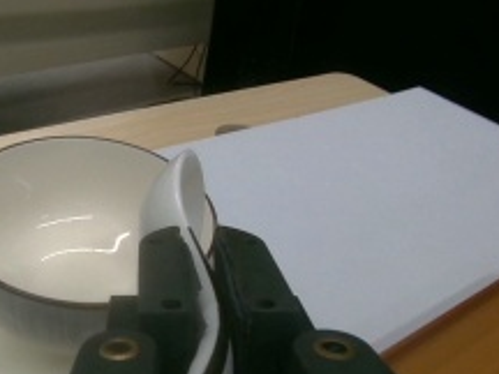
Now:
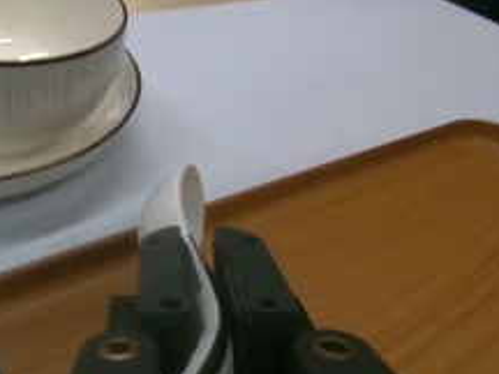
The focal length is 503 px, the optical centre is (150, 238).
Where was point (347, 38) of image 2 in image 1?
[383, 162]
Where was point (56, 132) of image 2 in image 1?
hidden
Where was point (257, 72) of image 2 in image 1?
[308, 212]
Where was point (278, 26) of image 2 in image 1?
[316, 152]
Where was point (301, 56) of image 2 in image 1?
[345, 188]
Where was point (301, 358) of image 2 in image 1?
on the gripper
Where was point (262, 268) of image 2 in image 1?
on the gripper
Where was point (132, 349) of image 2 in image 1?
on the gripper
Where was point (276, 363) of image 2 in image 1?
on the gripper
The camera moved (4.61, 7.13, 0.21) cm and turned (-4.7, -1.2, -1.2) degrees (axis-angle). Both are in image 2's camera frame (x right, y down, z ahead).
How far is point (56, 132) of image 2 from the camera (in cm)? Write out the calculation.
In image 1: hidden, so can't triangulate
Depth ≈ 22.0 cm
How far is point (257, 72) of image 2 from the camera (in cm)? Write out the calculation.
In image 1: (308, 212)
Lens distortion: small
Corrected for the turn = (308, 212) rotated by (4.7, 1.2, 1.2) degrees = (322, 174)
Disparity in y = 174 - 72 = 102 px
Pixels from centre = 174 - 238 = -64 px
Depth = (focal length * move down - pixels from centre * move ahead) / disparity = (503 * 7.13 - (-64) * 0.21) / 102 = (3586.39 - (-13.44)) / 102 = 3599.83 / 102 = 35.3 cm
